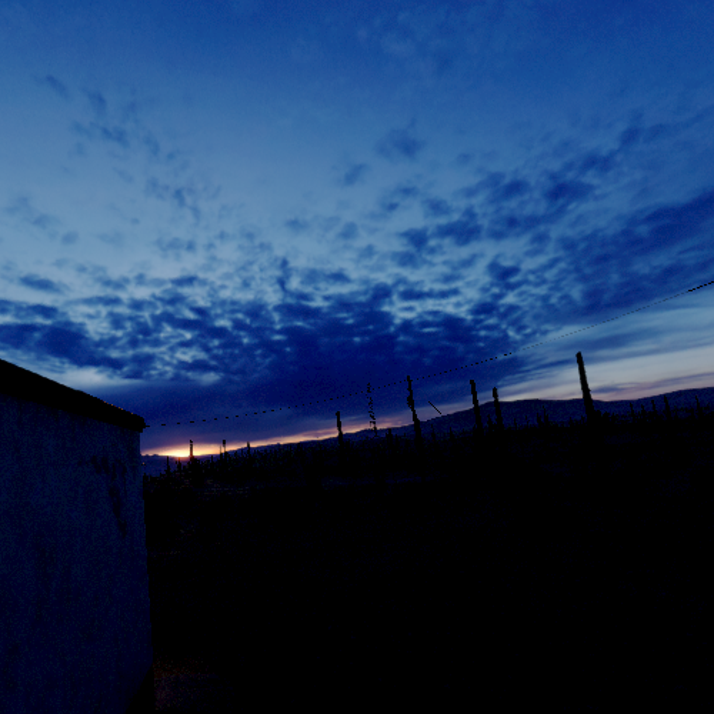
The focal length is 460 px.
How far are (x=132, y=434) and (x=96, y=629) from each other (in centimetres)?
327

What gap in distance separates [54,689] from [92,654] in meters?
0.98

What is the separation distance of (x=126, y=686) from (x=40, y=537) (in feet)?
11.2

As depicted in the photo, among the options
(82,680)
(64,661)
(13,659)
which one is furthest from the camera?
(82,680)

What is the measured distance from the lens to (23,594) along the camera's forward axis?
3.60 m

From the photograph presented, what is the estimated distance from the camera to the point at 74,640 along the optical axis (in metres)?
4.44

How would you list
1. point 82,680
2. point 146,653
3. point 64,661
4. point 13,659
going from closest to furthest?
point 13,659, point 64,661, point 82,680, point 146,653

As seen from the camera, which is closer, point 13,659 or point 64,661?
point 13,659

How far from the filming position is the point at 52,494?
4365 millimetres

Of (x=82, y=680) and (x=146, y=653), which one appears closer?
(x=82, y=680)

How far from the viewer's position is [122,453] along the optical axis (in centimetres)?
685

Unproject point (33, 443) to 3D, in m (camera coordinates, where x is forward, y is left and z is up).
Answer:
(4.13, 3.23, -0.86)

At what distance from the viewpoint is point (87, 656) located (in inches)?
185

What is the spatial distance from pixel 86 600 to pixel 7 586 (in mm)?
1769

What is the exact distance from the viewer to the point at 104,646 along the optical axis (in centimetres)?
522

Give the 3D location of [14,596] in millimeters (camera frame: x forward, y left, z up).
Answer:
(3473, 2971, -2050)

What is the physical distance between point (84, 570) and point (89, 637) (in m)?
0.77

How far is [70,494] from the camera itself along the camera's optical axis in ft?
15.7

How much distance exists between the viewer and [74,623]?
4.49m

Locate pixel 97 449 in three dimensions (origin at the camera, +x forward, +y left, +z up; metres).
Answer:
(5.82, 3.62, -1.28)

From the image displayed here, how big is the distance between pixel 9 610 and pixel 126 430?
4088 millimetres

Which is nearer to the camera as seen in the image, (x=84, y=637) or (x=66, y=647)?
(x=66, y=647)

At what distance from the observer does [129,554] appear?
6598mm
